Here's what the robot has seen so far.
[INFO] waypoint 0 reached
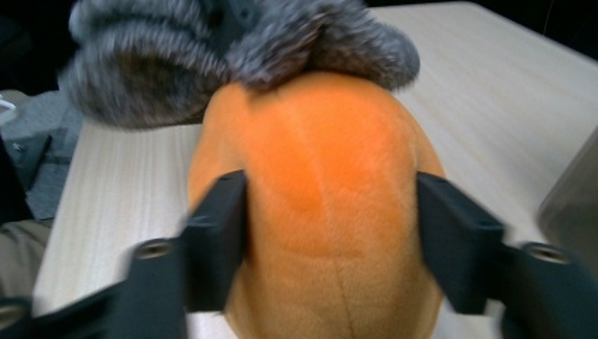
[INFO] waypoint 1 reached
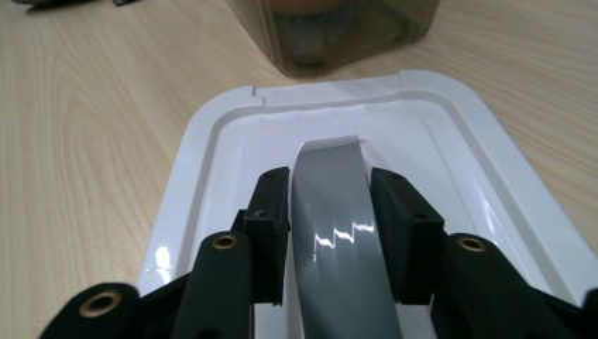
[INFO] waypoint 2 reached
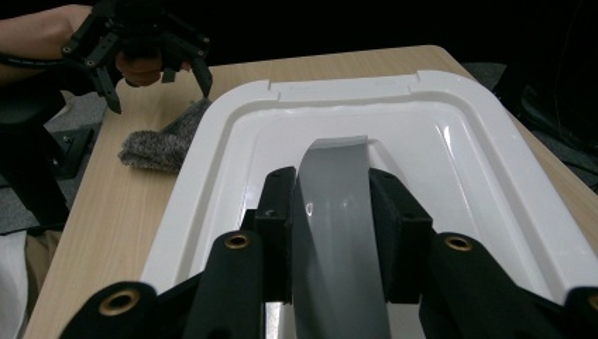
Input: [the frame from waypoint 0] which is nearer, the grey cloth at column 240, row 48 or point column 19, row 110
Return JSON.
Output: {"result": "grey cloth at column 240, row 48"}
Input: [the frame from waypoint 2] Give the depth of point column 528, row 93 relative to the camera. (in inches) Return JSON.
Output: {"result_in": 57.3}
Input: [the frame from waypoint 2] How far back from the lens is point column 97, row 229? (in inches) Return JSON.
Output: {"result_in": 13.0}
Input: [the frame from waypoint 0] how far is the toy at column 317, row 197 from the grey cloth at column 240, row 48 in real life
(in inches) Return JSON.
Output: {"result_in": 2.6}
